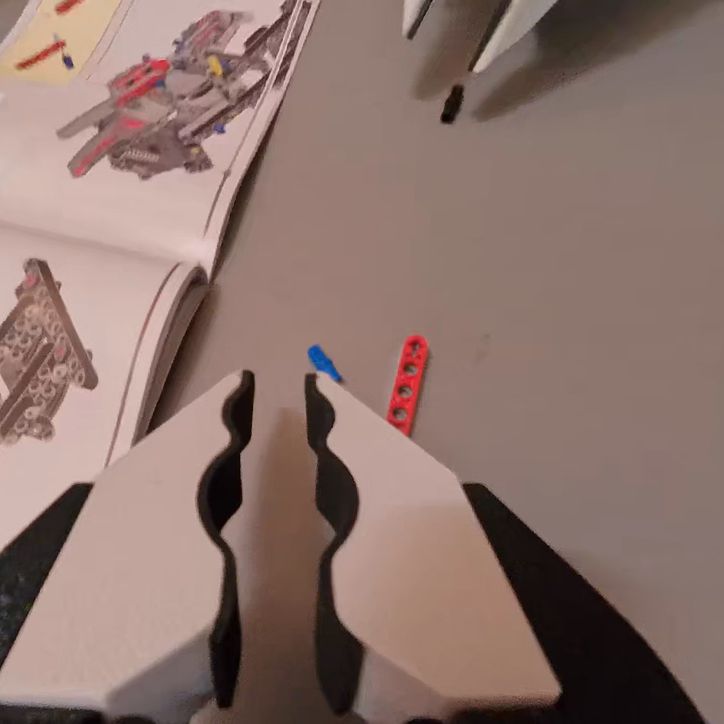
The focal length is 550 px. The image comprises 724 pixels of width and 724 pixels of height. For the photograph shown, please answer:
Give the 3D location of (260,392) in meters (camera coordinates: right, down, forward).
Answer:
(-0.035, 0.012, 0.182)

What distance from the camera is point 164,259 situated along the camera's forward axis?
18.8 cm

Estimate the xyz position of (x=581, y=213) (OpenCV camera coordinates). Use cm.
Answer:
(7.7, -5.0, 22.6)

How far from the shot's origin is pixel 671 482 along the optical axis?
0.18 m

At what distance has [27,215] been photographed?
198mm

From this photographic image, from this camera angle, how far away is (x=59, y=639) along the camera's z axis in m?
0.06

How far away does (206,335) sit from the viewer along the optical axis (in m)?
0.19

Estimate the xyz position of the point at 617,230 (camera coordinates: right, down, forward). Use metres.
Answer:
(0.088, -0.044, 0.224)

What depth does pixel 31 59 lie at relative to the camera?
0.784 feet

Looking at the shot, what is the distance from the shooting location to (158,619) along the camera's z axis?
0.213 ft

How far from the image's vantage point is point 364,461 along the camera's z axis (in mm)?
101

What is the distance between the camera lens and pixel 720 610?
16.5 centimetres
